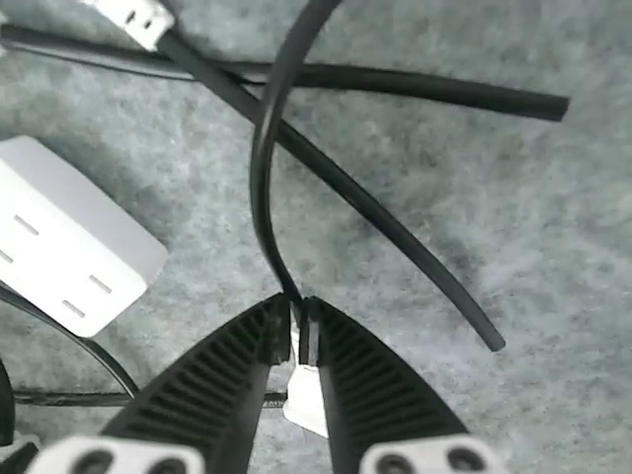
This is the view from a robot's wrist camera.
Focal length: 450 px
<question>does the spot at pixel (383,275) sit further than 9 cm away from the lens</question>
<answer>yes</answer>
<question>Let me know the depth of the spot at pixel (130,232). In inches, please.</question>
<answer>4.9 in</answer>
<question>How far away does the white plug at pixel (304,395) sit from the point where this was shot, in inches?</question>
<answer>6.5 in</answer>
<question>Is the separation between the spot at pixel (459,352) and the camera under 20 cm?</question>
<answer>yes</answer>
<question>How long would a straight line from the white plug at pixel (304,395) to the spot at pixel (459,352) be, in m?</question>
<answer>0.057 m</answer>
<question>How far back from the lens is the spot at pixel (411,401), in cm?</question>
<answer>8.9 cm</answer>
